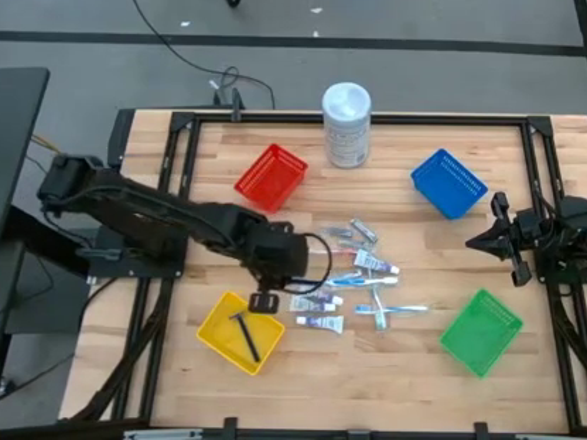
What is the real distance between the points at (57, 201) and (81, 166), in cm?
6.5
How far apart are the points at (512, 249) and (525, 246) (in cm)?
2.5
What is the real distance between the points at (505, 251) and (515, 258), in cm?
2.6
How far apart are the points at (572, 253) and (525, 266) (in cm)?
15.1
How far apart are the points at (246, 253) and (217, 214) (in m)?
0.080
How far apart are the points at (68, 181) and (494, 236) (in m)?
0.745
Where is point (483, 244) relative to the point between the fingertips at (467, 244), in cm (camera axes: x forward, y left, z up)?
-1.3, -2.7, 0.2
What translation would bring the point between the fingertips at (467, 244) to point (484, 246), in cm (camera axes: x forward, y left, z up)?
-1.2, -3.0, -0.4
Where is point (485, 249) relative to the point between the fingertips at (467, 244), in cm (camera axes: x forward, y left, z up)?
-0.1, -3.6, -1.1
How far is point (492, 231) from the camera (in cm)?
87.1
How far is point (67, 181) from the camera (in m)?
0.677
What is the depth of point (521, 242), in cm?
84.6
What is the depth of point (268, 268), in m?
0.799
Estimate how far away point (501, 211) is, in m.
0.902
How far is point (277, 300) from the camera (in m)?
0.821
